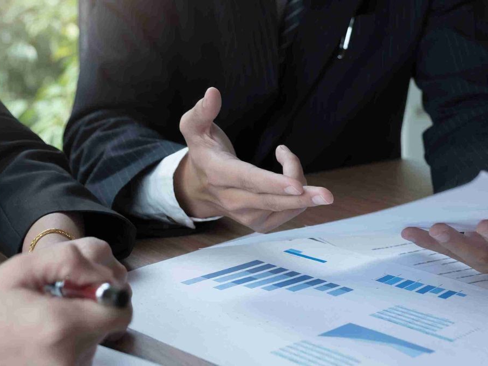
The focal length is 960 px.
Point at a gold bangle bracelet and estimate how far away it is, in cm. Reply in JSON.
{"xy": [46, 233], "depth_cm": 108.8}
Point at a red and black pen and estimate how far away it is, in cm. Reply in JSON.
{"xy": [91, 292], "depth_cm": 76.8}
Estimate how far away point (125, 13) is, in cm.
149.6
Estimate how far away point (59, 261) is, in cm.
77.6
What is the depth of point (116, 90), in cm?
145.8
